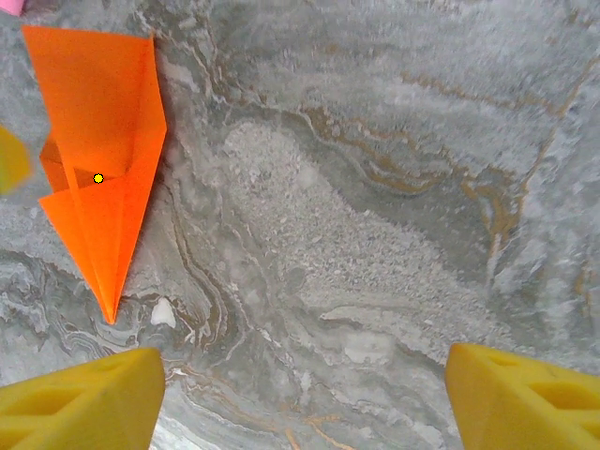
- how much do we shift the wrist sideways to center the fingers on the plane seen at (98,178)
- Left 5.6 inches
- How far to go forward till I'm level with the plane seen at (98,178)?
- About 6.9 inches
